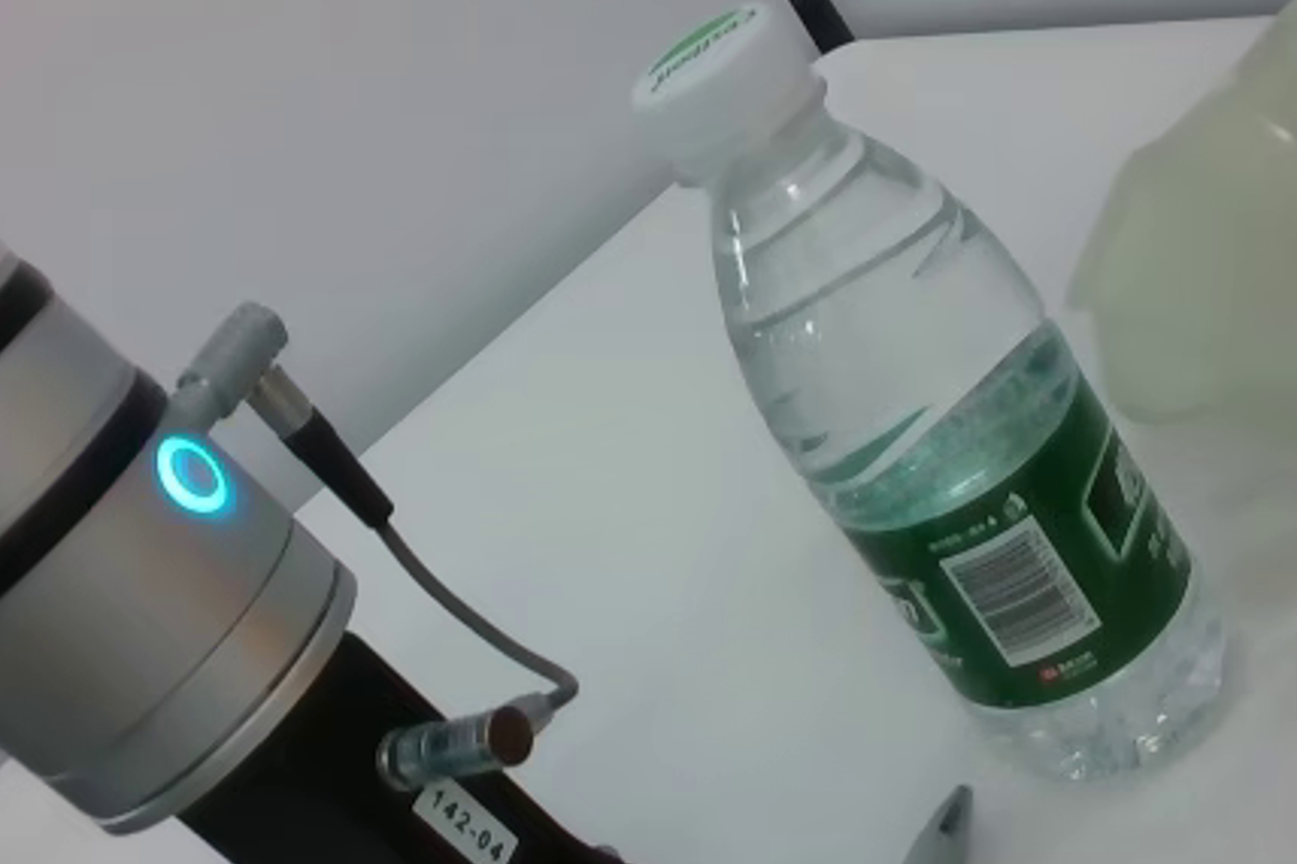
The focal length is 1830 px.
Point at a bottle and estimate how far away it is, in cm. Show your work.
Pixel: (946, 428)
Edges: (687, 38), (1166, 756)
Apparent size = sqrt((1166 - 687)**2 + (756 - 38)**2) = 863 px
Physical size ~ 18.0 cm
Distance from the camera = focal length * physical size / apparent size = 1830 * 18.0 / 863 = 38.2 cm
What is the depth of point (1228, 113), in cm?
49.2
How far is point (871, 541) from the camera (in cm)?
37.1
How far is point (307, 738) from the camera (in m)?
0.295
